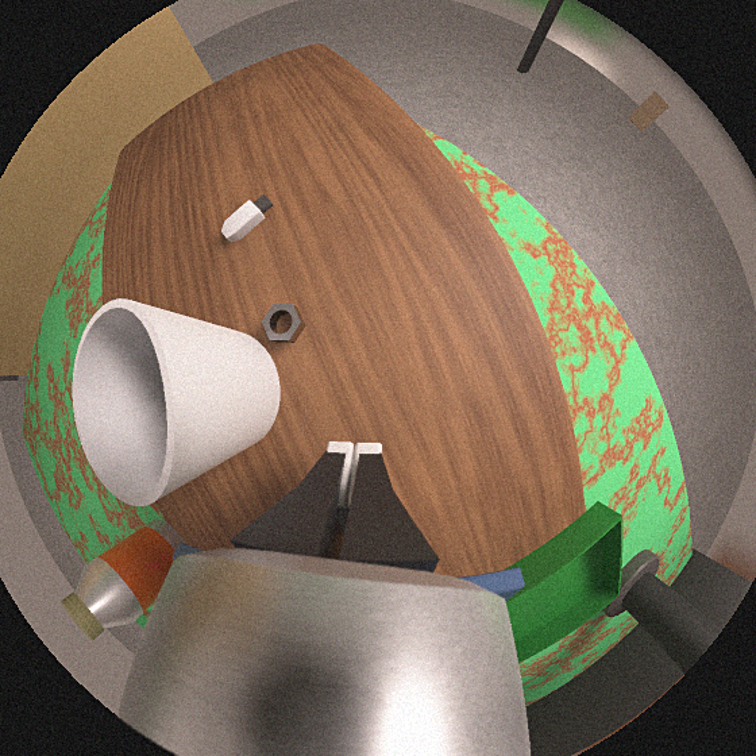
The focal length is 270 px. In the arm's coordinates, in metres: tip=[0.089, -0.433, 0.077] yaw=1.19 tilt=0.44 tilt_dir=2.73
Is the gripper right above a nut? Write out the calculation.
Nut: pixel (273, 323)
Going straight down, the gripper lands at: (362, 433)
Offset right in the image ≈ -0.048 m
Offset up in the image ≈ 0.058 m
Image right, in the arm's axes = (cos(yaw), sin(yaw)) = (cos(1.19), sin(1.19)) = (0.372, 0.928)
Image up, in the arm's axes = (-sin(yaw), cos(yaw)) = (-0.928, 0.372)
Move = offset right · image right + offset up · image up = -0.048 · (0.372, 0.928) + 0.058 · (-0.928, 0.372) = (-0.072, -0.023) m
New position = tip + move = (0.089, -0.433) + (-0.072, -0.023) = (0.017, -0.456) m
Distance to move = √((-0.072)² + (-0.023)²) = 0.076 m
Lined up (within 0.02 m)? 0.076 ≥ 0.02, so no
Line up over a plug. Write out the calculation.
Plug: pixel (246, 219)
Going straight down, the gripper lands at: (362, 433)
Offset right in the image ≈ -0.073 m
Offset up in the image ≈ 0.125 m
Image right, in the arm's axes = (cos(yaw), sin(yaw)) = (cos(1.19), sin(1.19)) = (0.372, 0.928)
Image up, in the arm's axes = (-sin(yaw), cos(yaw)) = (-0.928, 0.372)
Move = offset right · image right + offset up · image up = -0.073 · (0.372, 0.928) + 0.125 · (-0.928, 0.372) = (-0.143, -0.021) m
New position = tip + move = (0.089, -0.433) + (-0.143, -0.021) = (-0.054, -0.454) m
Distance to move = √((-0.143)² + (-0.021)²) = 0.145 m
Lined up already (within 0.02 m)? 0.145 ≥ 0.02, so no
